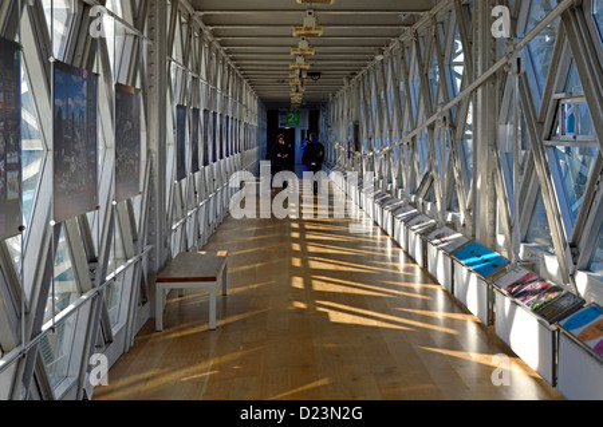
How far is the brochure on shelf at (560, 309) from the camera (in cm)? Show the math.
Endpoints: (542, 318), (578, 296)
Real size ≈ 29.7 cm
Size in pixels = sqrt((578 - 542)^2 + (318 - 296)^2) = 42 px
Focal length ≈ 740 px
Distance = focal length * real size / size in pixels = 740 * 29.7 / 42 = 523.3 cm
